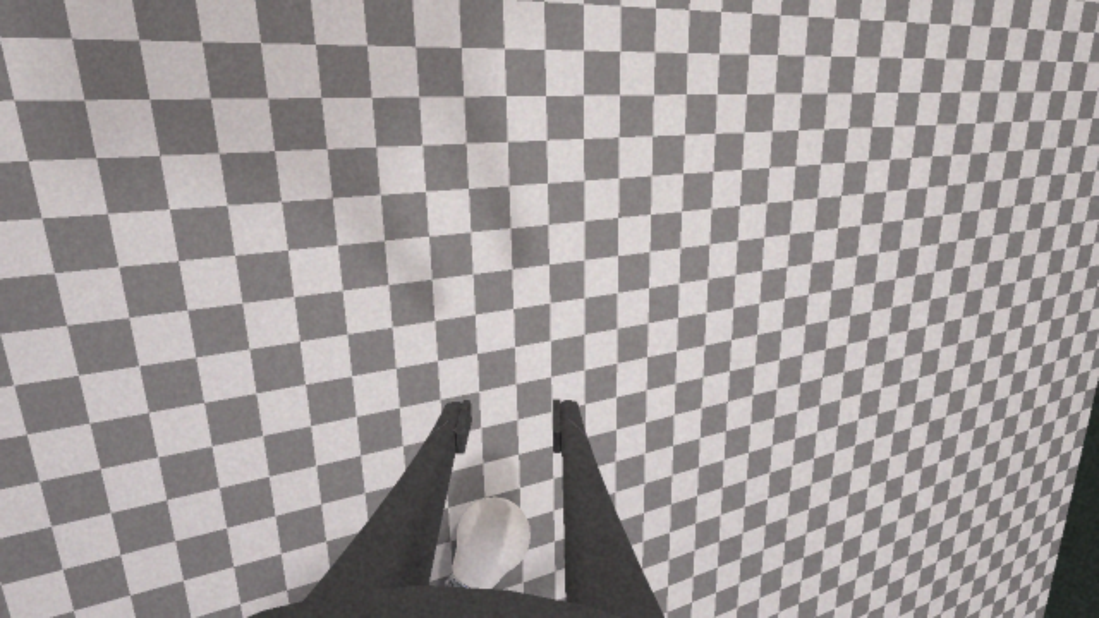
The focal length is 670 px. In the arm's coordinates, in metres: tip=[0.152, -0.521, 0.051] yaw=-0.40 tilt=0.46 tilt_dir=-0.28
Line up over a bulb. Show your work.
Bulb: at (488, 543)
Where the gripper would land: (468, 368)
Gap right in the image: about -0.003 m
Gap up in the image: about -0.041 m
Image right, in the arm's axes = (cos(yaw), sin(yaw)) = (cos(-0.40), sin(-0.40)) = (0.921, -0.389)
Image up, in the arm's axes = (-sin(yaw), cos(yaw)) = (0.389, 0.921)
Move = gap right * image right + gap up * image up = -0.003 * (0.921, -0.389) + (-0.041) * (0.389, 0.921) = (-0.019, -0.037) m
Target = tip + move = (0.152, -0.521) + (-0.019, -0.037) = (0.133, -0.558) m
Distance to move = sqrt((-0.019)^2 + (-0.037)^2) = 0.042 m
Lined up already (within 0.02 m)? 0.042 >= 0.02, so no
